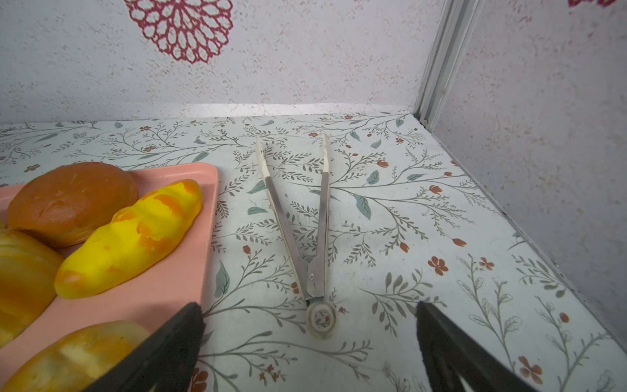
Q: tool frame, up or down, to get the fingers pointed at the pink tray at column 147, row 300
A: Down.
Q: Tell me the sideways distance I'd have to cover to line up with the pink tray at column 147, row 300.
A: 13.1 cm left.
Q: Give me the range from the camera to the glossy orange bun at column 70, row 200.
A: 19.6 cm.
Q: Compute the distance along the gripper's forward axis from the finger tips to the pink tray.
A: 6.0 cm.
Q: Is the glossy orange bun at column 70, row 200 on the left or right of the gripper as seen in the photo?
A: Left.
